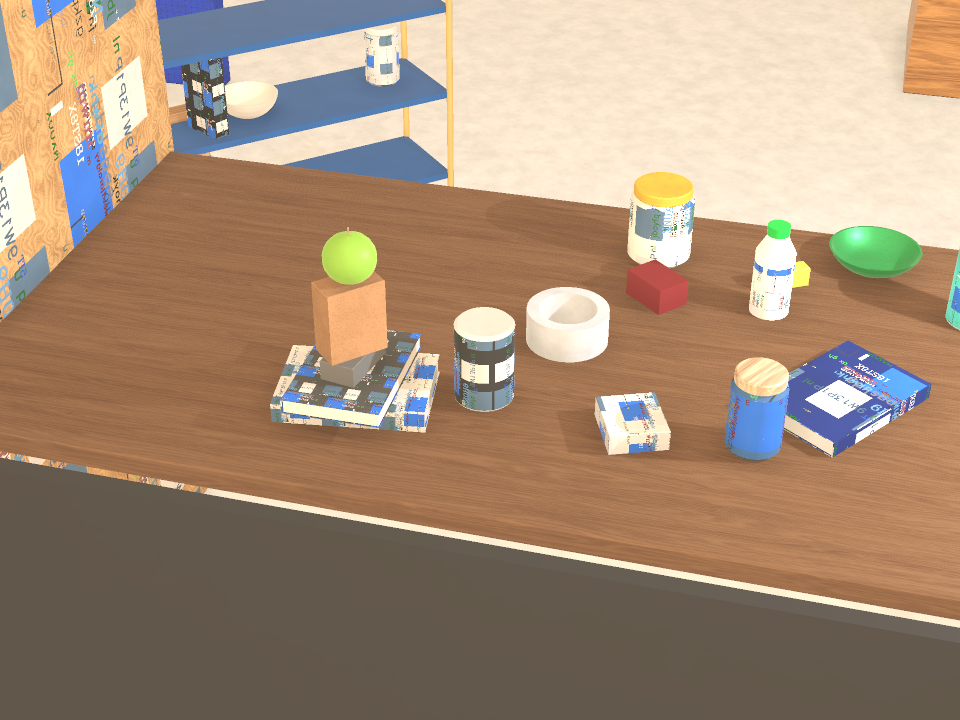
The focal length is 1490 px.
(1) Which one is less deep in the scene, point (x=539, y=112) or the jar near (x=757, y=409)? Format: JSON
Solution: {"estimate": "jar near (x=757, y=409)"}
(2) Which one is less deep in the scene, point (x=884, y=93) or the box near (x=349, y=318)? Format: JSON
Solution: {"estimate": "box near (x=349, y=318)"}
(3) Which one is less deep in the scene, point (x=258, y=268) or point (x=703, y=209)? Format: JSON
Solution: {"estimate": "point (x=258, y=268)"}
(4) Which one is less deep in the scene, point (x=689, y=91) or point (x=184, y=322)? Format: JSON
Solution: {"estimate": "point (x=184, y=322)"}
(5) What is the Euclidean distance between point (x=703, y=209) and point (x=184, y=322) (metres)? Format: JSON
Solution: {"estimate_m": 1.98}
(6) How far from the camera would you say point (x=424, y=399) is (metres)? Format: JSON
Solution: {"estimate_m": 1.79}
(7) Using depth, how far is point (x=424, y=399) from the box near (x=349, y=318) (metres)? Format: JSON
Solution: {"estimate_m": 0.14}
